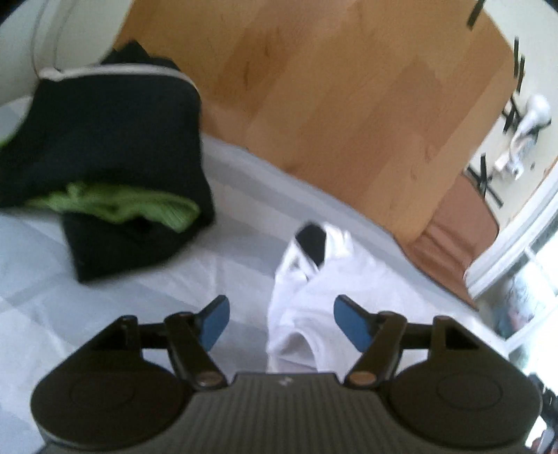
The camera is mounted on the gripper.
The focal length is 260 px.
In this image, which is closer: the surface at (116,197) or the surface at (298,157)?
surface at (116,197)

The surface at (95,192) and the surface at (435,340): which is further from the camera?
surface at (95,192)

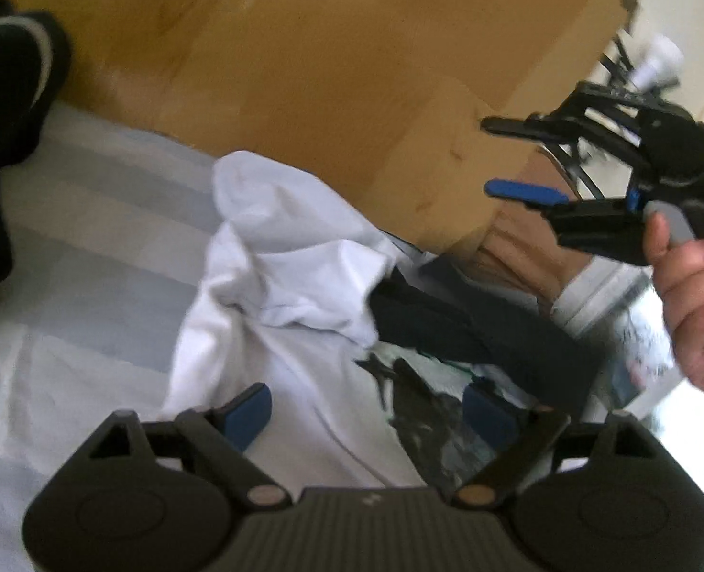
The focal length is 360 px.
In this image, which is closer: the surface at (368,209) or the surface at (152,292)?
surface at (152,292)

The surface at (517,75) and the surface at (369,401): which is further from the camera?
surface at (517,75)

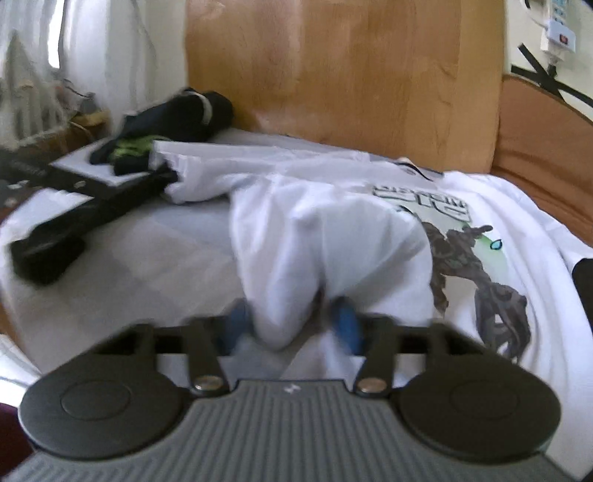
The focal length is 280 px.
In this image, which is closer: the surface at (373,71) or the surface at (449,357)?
surface at (449,357)

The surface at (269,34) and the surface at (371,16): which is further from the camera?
surface at (269,34)

